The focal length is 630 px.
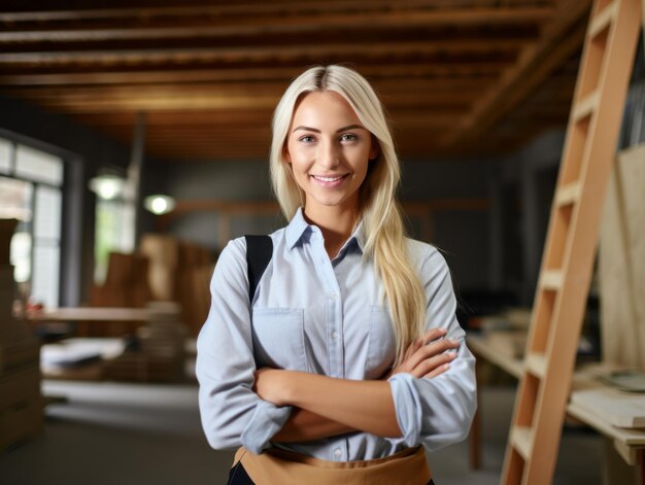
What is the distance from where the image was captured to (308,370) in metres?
1.14

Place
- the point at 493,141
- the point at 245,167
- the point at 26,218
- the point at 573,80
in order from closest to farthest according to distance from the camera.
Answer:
1. the point at 26,218
2. the point at 573,80
3. the point at 493,141
4. the point at 245,167

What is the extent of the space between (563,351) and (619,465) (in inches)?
25.4

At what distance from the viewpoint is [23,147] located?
197cm

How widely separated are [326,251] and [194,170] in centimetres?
1074

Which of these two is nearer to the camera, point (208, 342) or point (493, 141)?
point (208, 342)

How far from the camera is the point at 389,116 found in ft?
4.14

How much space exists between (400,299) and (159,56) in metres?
4.80

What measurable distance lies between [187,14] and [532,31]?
2.64 meters

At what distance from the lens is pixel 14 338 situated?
1712 millimetres

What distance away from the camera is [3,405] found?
158 centimetres

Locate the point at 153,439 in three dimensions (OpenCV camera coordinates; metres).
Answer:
(-0.62, 0.72, 2.29)

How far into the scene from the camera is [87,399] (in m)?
2.45

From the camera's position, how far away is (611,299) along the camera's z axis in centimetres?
270

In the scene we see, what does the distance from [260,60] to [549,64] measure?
8.39ft

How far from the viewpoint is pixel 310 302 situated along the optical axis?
1.16 meters

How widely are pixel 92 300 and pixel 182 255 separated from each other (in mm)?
1852

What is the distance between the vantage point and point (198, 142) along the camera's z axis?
9414 mm

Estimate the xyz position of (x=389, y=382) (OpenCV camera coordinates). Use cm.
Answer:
(12, 24, 108)

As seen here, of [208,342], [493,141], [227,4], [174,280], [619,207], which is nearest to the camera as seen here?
[208,342]

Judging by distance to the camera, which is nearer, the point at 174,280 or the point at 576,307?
the point at 576,307

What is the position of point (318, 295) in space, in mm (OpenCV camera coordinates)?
(-7, 98, 1164)

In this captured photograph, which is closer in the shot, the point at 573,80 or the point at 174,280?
the point at 573,80
